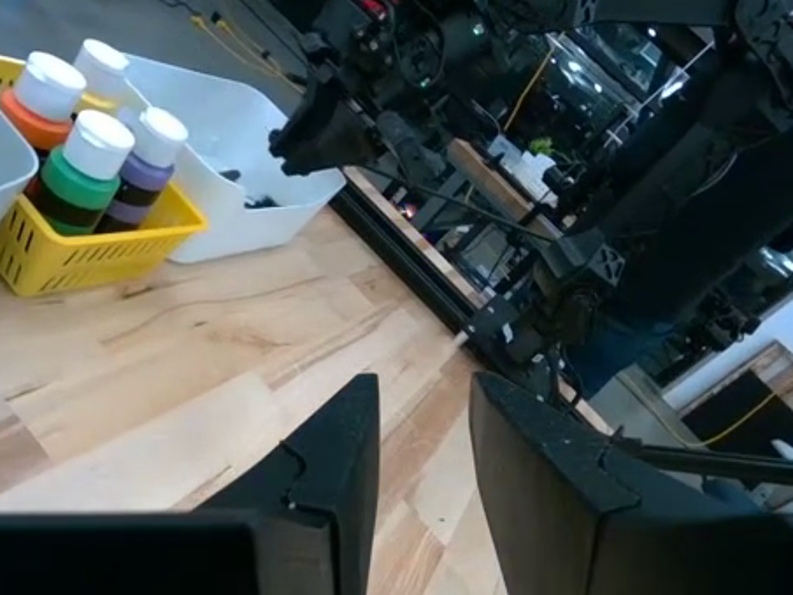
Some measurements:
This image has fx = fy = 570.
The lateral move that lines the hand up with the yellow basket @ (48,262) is 17.5cm left.
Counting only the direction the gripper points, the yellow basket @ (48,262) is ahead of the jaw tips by 17.1cm.
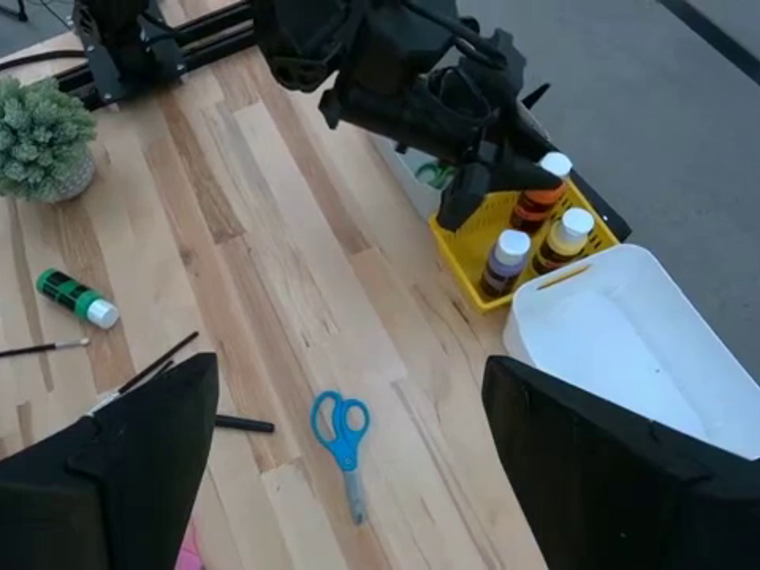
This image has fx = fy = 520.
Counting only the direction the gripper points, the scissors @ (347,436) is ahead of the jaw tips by 32.0cm.
